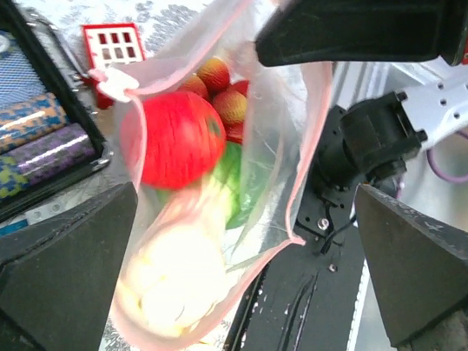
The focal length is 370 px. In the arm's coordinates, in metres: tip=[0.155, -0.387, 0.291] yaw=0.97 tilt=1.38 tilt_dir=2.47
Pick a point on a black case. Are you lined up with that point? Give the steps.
Black case: pixel (10, 21)
Where the gripper would land, going straight down: (206, 231)
Gap right in the image ≈ -0.193 m
Gap up in the image ≈ 0.260 m
Image right, in the arm's axes = (cos(yaw), sin(yaw)) = (cos(0.97), sin(0.97)) = (0.565, 0.825)
Image up, in the arm's axes = (-sin(yaw), cos(yaw)) = (-0.825, 0.565)
Move = gap right * image right + gap up * image up = -0.193 * (0.565, 0.825) + 0.260 * (-0.825, 0.565) = (-0.324, -0.012) m
New position = tip + move = (0.155, -0.387) + (-0.324, -0.012) = (-0.169, -0.399) m
Length of the move = sqrt((-0.324)^2 + (-0.012)^2) = 0.324 m
Lined up (within 0.02 m)? 0.324 >= 0.02, so no
